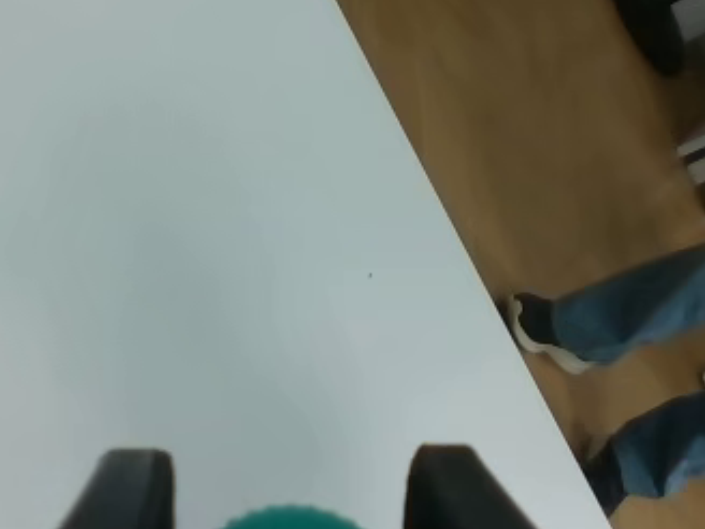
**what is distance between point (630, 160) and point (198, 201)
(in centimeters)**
approximately 314.6 cm

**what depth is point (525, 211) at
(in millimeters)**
approximately 2852 mm

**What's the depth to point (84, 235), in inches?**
approximately 17.8 in

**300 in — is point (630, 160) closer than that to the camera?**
yes

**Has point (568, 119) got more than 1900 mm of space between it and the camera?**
yes

